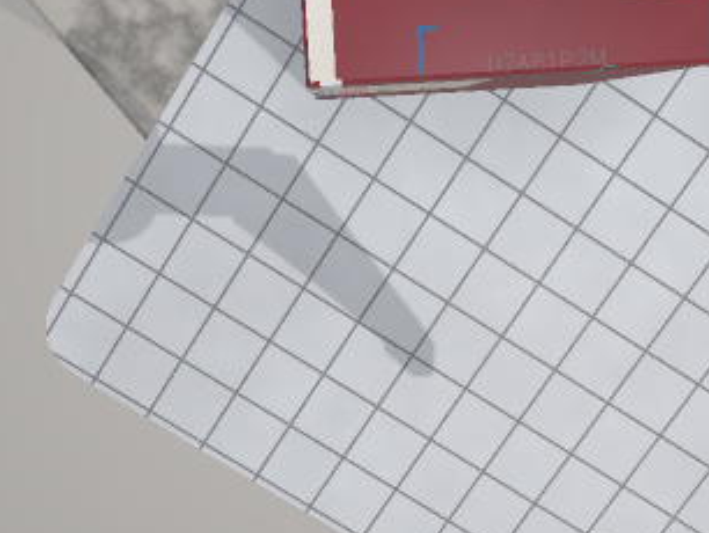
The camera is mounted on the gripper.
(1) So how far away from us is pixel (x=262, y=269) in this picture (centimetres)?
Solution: Maybe 22.7 cm.
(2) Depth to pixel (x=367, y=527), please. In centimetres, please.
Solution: Roughly 24.5 cm from the viewpoint.
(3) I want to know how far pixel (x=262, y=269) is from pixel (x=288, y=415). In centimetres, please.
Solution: Close to 4.9 cm.
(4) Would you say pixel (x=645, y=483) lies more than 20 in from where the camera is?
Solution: No.
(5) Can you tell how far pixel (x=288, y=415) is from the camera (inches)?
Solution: The camera is 9.3 in from pixel (x=288, y=415).
